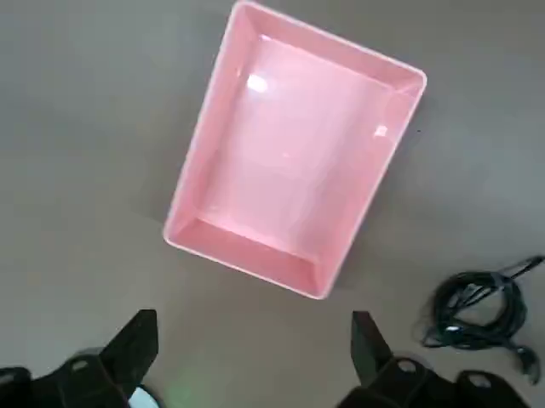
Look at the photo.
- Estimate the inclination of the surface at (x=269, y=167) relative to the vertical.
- 89 deg
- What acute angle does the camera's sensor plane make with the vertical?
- 75 deg
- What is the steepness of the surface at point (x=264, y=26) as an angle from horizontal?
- 85 deg
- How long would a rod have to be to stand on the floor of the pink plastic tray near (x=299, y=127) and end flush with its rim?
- 93 millimeters
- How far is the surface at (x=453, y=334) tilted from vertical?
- 87 deg
